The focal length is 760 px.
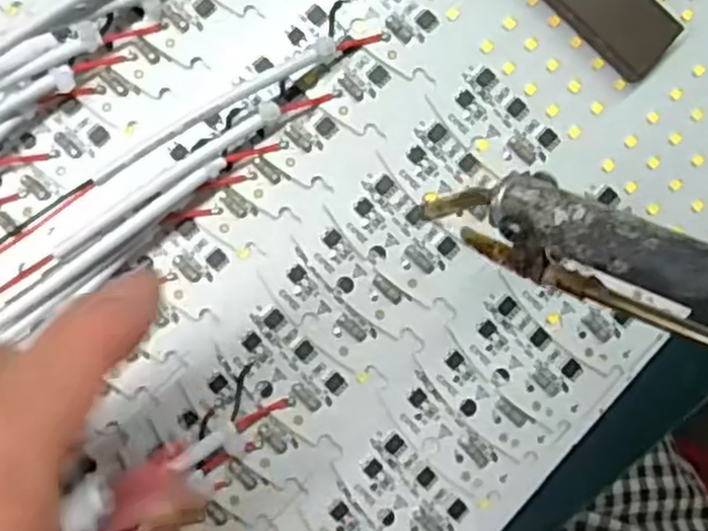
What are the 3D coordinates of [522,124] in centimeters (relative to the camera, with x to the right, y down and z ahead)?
(5.0, -4.2, 21.9)

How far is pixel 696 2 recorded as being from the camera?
0.215 m

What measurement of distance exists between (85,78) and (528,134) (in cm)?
13.2

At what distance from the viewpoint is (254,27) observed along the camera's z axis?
22.0 cm

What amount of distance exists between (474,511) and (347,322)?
65 mm

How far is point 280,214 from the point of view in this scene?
22.6 cm

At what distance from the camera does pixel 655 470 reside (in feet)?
1.192

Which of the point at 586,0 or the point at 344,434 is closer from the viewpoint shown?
the point at 586,0

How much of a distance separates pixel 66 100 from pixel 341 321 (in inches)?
4.11

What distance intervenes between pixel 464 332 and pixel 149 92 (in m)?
0.116

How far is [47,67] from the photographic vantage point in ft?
0.704

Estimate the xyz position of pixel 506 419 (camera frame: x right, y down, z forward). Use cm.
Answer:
(4.5, 4.3, 22.8)

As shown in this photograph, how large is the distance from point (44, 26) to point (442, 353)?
0.144 metres

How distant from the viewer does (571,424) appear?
0.746ft

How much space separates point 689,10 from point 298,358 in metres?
0.155

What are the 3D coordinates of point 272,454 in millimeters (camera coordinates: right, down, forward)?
(-23, 52, 231)

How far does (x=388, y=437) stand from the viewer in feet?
0.757

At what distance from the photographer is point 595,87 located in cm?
21.8

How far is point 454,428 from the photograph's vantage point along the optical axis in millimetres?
230
